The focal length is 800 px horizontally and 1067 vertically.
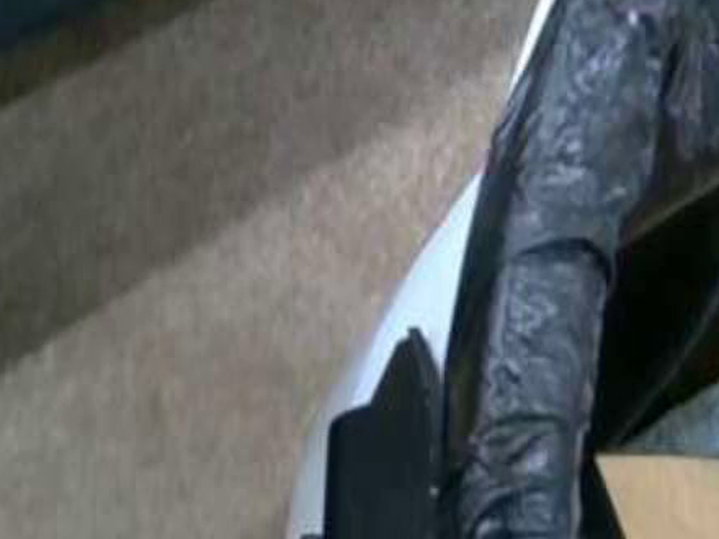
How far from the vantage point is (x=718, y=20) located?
12.2 cm

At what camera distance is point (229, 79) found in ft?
1.774

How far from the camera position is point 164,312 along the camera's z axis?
0.460m

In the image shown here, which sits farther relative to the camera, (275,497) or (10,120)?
(10,120)

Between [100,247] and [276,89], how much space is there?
5.80 inches

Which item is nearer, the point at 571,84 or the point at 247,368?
the point at 571,84

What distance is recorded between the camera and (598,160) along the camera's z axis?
0.112 metres

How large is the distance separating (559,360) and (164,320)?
14.93 inches

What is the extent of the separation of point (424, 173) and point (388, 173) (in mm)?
25

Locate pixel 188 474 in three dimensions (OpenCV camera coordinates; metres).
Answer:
(-0.091, 0.082, 0.423)

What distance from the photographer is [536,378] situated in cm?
10.3

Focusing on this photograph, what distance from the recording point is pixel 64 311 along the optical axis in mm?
446

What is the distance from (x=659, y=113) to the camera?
0.119 metres

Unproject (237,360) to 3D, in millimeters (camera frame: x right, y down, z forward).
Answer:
(-70, 39, 457)

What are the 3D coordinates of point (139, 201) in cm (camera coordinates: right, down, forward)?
(-13.1, -2.9, 48.6)

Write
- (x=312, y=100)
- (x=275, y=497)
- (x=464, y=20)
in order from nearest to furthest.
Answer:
1. (x=275, y=497)
2. (x=312, y=100)
3. (x=464, y=20)

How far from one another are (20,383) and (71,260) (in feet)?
0.207

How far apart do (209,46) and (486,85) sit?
0.196 meters

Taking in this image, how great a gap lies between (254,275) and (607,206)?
38.5 centimetres

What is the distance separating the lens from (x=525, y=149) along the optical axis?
114 millimetres

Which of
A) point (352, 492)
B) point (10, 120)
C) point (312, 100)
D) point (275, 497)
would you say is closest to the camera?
point (352, 492)

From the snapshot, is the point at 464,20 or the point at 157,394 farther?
the point at 464,20

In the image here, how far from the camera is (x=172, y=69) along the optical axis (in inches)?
21.00
